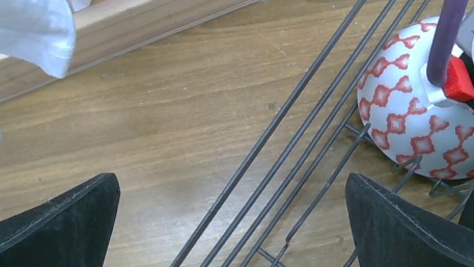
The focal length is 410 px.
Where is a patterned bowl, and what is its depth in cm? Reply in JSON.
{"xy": [410, 127], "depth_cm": 24.6}
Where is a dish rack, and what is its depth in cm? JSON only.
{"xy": [277, 258], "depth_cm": 29.2}
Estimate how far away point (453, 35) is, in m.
0.17
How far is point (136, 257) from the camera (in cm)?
30.4
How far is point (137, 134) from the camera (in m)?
0.33
